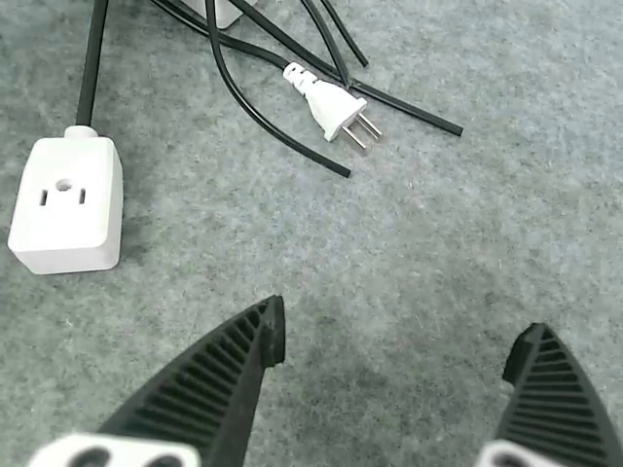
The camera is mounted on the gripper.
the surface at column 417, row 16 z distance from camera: 251 mm
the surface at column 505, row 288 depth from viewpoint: 190 mm
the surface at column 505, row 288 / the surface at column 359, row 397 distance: 80 mm
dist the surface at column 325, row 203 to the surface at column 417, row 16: 138 mm
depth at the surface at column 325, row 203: 190 mm
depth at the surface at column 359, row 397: 162 mm
